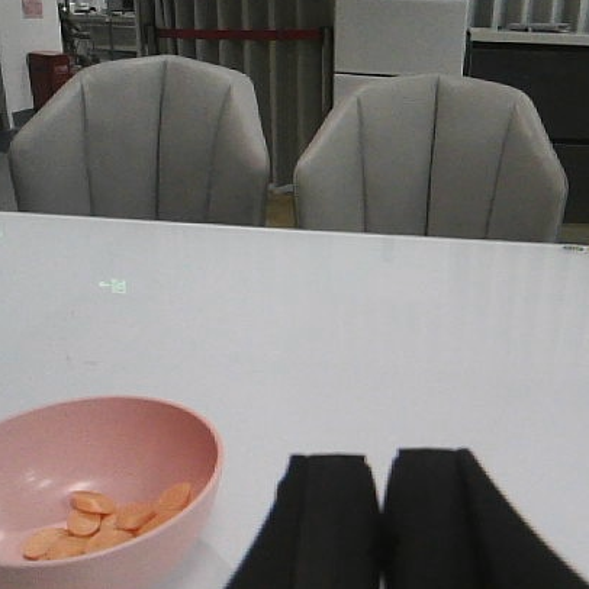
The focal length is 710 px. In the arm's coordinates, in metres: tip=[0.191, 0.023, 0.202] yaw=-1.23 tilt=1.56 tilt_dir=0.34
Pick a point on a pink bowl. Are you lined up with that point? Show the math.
Pink bowl: pixel (2, 488)
Where the gripper would land if lowered straight down: below the picture
Error right in the picture: about -0.184 m
Error up in the picture: about 0.197 m
Picture right, in the arm's axes = (cos(yaw), sin(yaw)) = (cos(-1.23), sin(-1.23)) = (0.334, -0.942)
Picture up, in the arm's axes = (-sin(yaw), cos(yaw)) = (0.942, 0.334)
Move = error right * picture right + error up * picture up = -0.184 * (0.334, -0.942) + 0.197 * (0.942, 0.334) = (0.124, 0.239) m
Goal = tip + move = (0.191, 0.023) + (0.124, 0.239) = (0.315, 0.262) m
Distance to move = sqrt(0.124^2 + 0.239^2) = 0.269 m
Lined up (within 0.02 m)? 0.269 >= 0.02, so no
